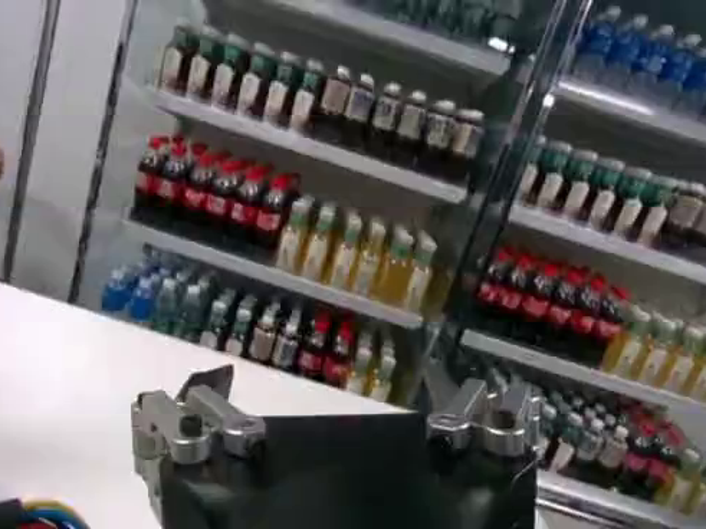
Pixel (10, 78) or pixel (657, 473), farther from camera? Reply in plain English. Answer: Between pixel (657, 473) and pixel (10, 78), the one that lies farther from the camera is pixel (10, 78).
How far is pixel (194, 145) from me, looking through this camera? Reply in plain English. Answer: The distance from the camera to pixel (194, 145) is 1.43 metres.
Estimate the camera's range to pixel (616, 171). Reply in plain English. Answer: Pixel (616, 171) has a depth from the camera of 1.30 metres.
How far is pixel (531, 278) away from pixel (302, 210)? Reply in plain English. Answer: The distance from pixel (531, 278) to pixel (302, 210) is 0.66 metres.
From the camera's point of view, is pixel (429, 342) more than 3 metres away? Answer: No
